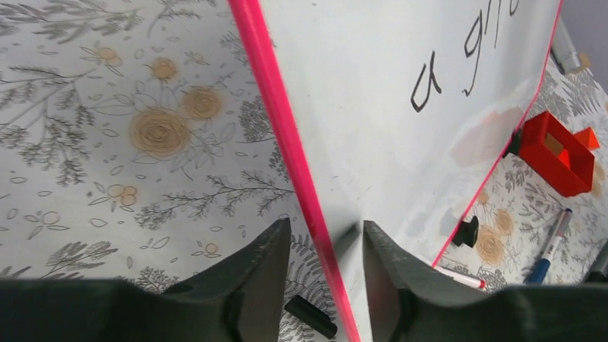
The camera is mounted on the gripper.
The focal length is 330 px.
Q: In which direction, left or right, would the small black stroke near (418,107) need to slide to be horizontally centred in this wrist-camera image?
A: left
Q: Horizontal position check: is the whiteboard near (399,77) right or left of the marker near (538,275) in the image?
A: left
Q: To place the small black stroke near (418,107) at the marker near (538,275), would a person move it down or up in the picture?
A: down
Q: can you tell me if the whiteboard near (399,77) is down or up from the marker near (538,275) in the picture?
A: up
Q: In comparison to the whiteboard near (399,77), how is the marker near (538,275) placed relative to the camera: closer or farther?
A: farther
Q: The small black stroke near (418,107) is the target. Does the marker near (538,275) need to go farther from the camera or closer to it to reach it? Answer with one word.
A: closer
